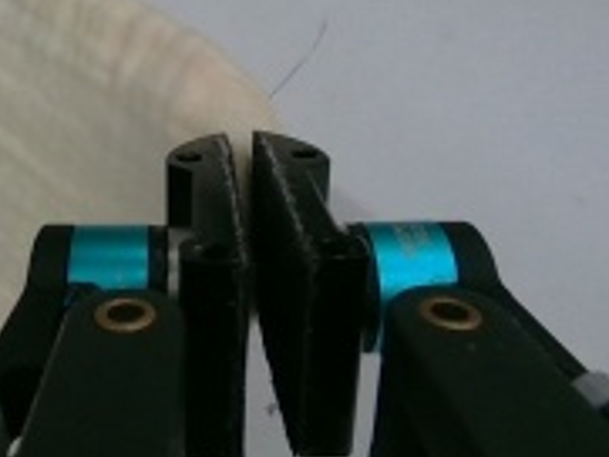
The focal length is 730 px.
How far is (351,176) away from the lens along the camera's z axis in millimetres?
205

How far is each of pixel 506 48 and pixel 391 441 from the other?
0.170 m

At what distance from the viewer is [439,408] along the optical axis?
0.065 meters

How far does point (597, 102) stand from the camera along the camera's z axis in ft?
0.693

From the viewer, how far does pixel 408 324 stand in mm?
72

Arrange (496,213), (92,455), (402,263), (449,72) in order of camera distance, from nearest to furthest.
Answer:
(92,455) → (402,263) → (496,213) → (449,72)

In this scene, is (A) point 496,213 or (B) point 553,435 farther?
(A) point 496,213

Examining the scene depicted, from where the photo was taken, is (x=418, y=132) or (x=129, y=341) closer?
(x=129, y=341)

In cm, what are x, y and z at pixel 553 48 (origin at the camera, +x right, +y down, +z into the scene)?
(6.9, -5.2, 22.1)

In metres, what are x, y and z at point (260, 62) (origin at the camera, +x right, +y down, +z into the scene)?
(-0.014, -0.052, 0.227)

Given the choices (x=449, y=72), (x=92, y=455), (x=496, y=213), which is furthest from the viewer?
(x=449, y=72)

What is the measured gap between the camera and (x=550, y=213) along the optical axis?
0.197m

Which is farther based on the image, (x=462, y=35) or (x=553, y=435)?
(x=462, y=35)

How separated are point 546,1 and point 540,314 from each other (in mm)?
100

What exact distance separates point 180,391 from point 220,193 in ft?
0.124

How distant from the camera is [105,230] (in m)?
0.087

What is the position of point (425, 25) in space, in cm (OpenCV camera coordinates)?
(3.6, -6.2, 22.9)

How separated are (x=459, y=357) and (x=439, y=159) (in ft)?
0.469

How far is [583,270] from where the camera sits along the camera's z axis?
0.620ft

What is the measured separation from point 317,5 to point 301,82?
0.032 metres

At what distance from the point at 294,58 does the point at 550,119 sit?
7.3cm

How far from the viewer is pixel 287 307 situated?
3.44 inches

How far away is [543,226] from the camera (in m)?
0.195
